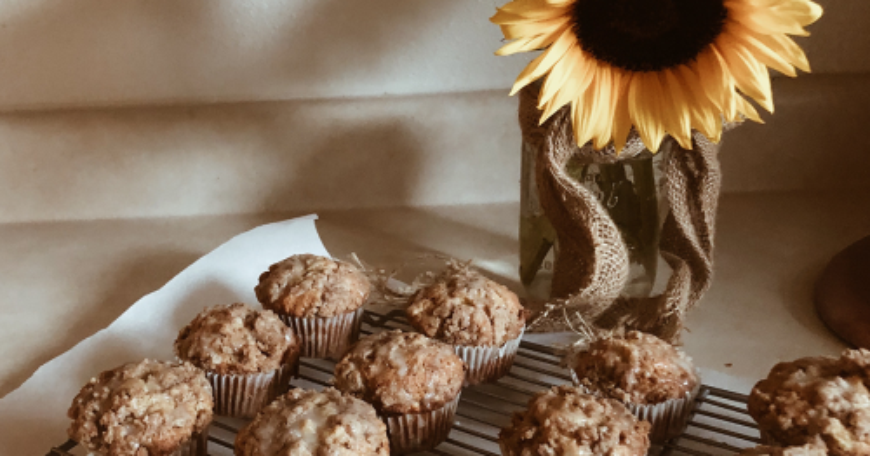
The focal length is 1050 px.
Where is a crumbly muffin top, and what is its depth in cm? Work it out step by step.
Location: (401, 373)
Edges: (336, 368), (463, 376)
Span in the image = √((463 - 336)² + (376 - 368)²) = 127 px
Real span ≈ 6.9 cm
Distance from the camera = focal length · real span / span in the image = 1050 · 6.9 / 127 = 57.0 cm
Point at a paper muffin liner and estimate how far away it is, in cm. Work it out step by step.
Location: (658, 413)
Edges: (575, 383), (688, 418)
Span in the image = √((688 - 575)² + (418 - 383)²) = 118 px
Real span ≈ 6.5 cm
Distance from the camera = focal length · real span / span in the image = 1050 · 6.5 / 118 = 57.8 cm
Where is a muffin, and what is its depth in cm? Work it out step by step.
Location: (240, 355)
Edges: (190, 322), (287, 388)
Span in the image = √((287 - 190)² + (388 - 322)²) = 117 px
Real span ≈ 6.6 cm
Distance from the camera = focal length · real span / span in the image = 1050 · 6.6 / 117 = 59.2 cm
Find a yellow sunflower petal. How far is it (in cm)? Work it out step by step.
Location: (602, 107)
Edges: (599, 148), (606, 65)
Span in the image = √((606 - 599)² + (148 - 65)²) = 83 px
Real span ≈ 4.4 cm
Distance from the camera = focal length · real span / span in the image = 1050 · 4.4 / 83 = 55.7 cm
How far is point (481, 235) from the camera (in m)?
0.790
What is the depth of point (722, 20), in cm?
53.3
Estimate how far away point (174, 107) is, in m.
0.766
